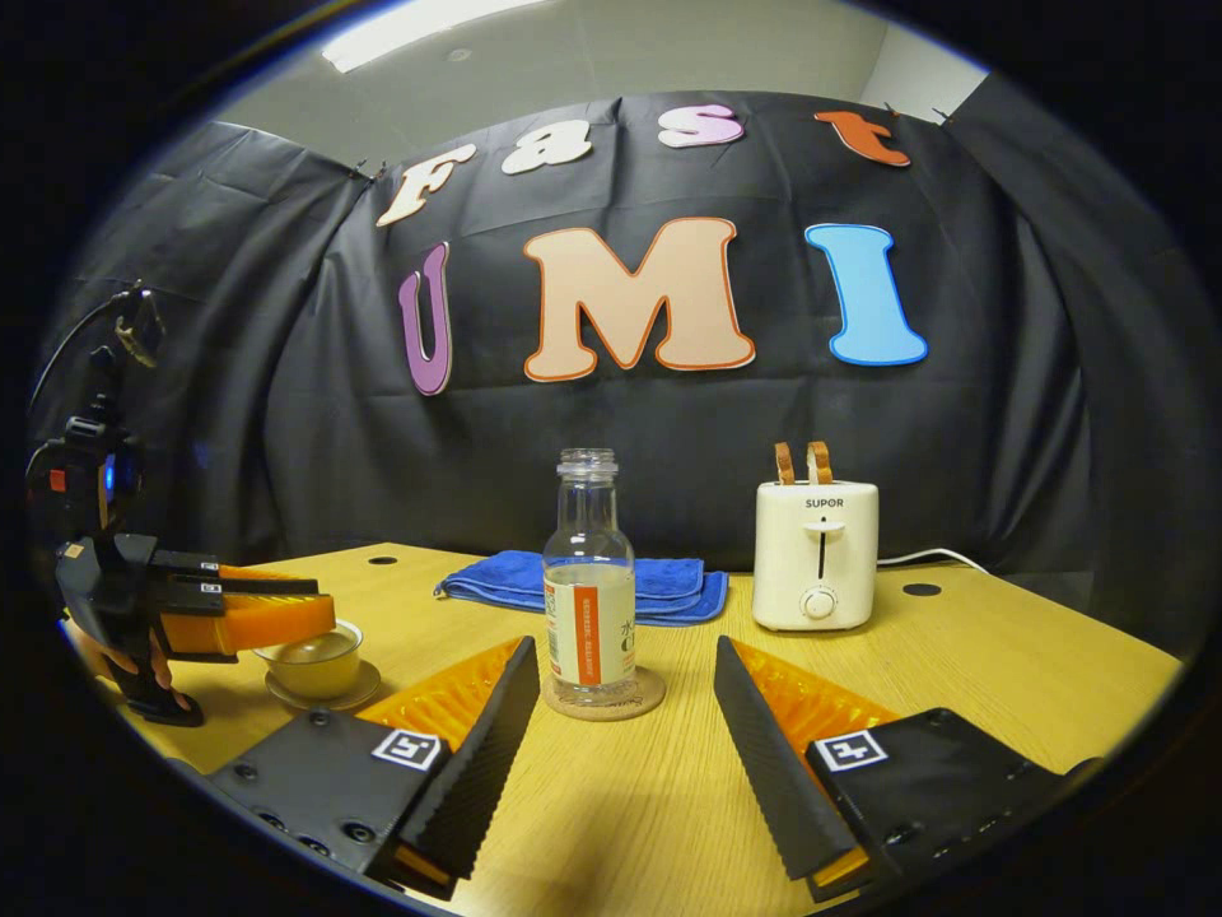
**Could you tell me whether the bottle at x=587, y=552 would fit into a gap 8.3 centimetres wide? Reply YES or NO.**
YES

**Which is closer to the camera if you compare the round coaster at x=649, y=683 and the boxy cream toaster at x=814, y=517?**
the round coaster

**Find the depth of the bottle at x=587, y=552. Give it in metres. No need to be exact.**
0.23 metres

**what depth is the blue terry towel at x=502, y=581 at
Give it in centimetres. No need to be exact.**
48 centimetres

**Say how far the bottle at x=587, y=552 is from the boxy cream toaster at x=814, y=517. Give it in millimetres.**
209 millimetres

